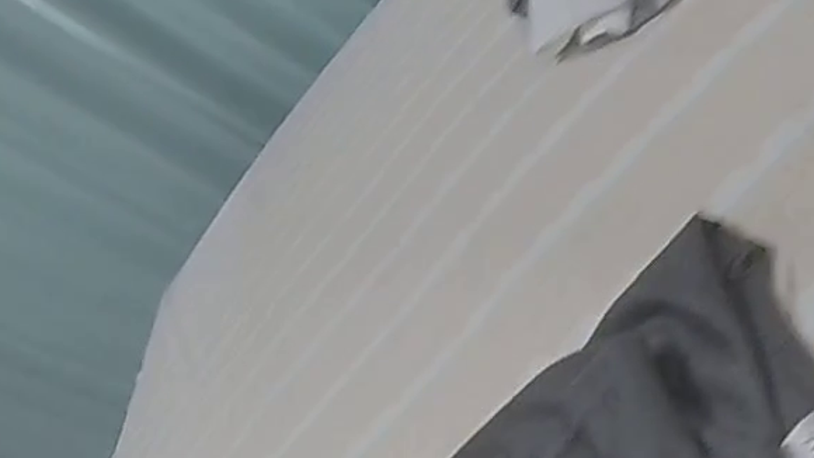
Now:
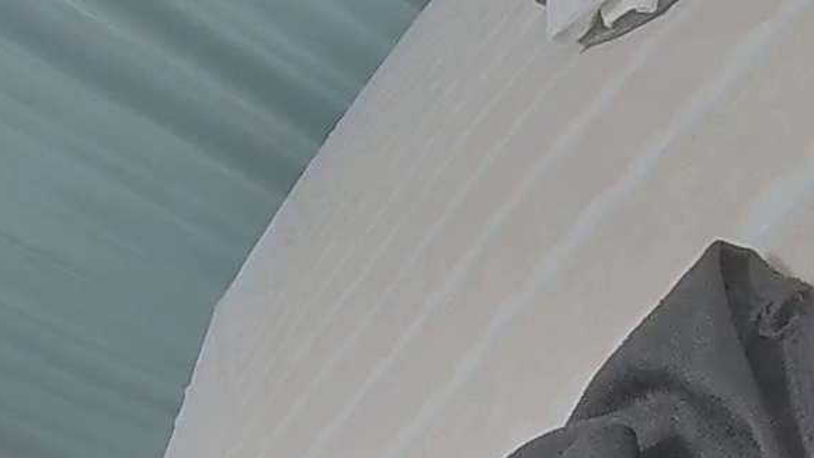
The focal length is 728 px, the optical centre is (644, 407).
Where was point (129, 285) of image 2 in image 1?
[71, 278]
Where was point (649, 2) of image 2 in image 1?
[620, 24]
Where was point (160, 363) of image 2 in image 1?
[101, 356]
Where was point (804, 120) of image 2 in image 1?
[756, 127]
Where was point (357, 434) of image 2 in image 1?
[369, 387]
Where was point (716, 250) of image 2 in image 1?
[696, 221]
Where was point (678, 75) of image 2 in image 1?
[652, 88]
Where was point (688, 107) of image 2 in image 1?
[662, 114]
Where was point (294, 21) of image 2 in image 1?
[242, 16]
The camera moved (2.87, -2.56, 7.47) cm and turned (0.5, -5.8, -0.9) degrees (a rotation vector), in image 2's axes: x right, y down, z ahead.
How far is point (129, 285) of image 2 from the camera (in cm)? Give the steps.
In image 1: (71, 278)
Lens distortion: too large to triangulate
Depth: about 166.6 cm
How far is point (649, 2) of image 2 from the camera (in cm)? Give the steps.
In image 1: (620, 24)
Lens distortion: too large to triangulate
Depth: about 32.0 cm
